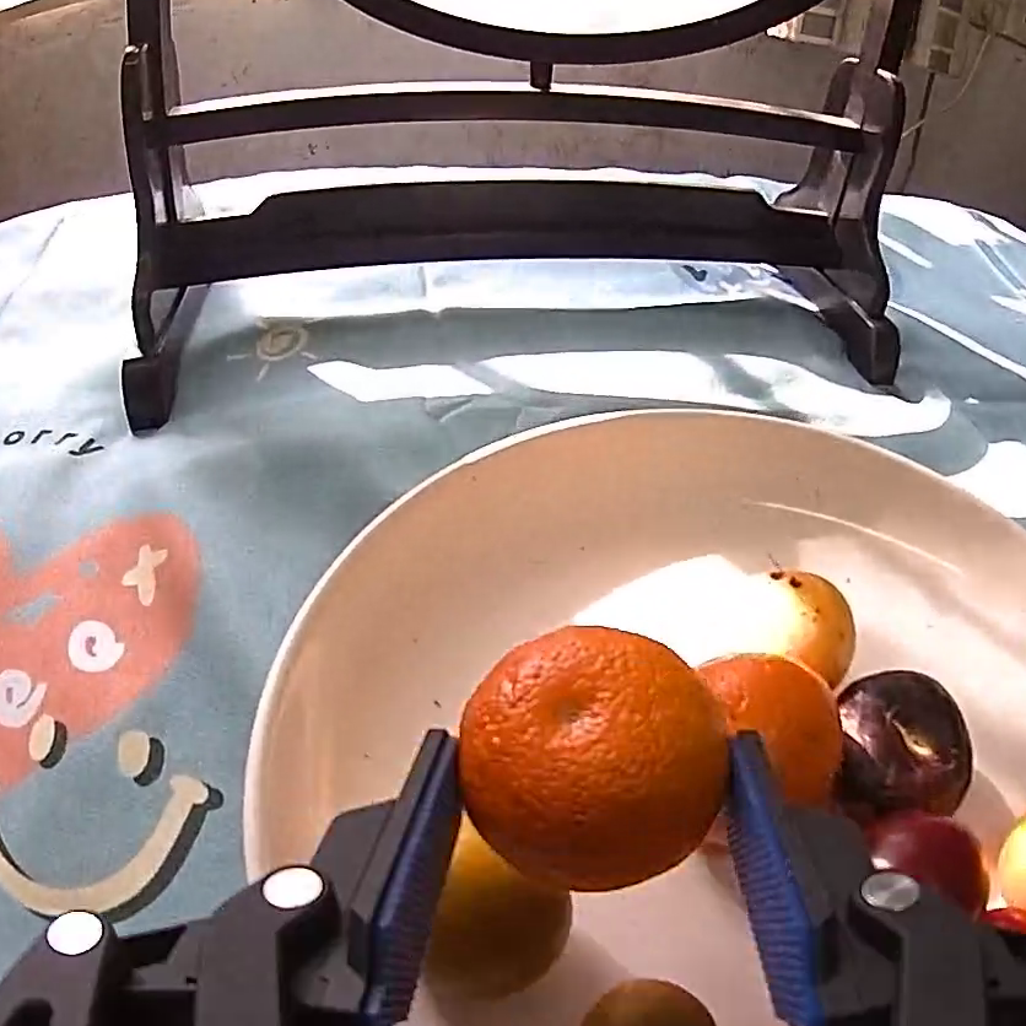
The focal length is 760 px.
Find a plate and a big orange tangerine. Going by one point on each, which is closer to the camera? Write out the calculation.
Plate: at (633, 520), depth ≈ 23.9 cm
Big orange tangerine: at (592, 741), depth ≈ 10.7 cm
Comparison: 10.7 < 23.9
Closer: big orange tangerine
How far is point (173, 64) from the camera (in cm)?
24.3
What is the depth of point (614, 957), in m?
0.154
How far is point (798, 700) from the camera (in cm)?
15.8
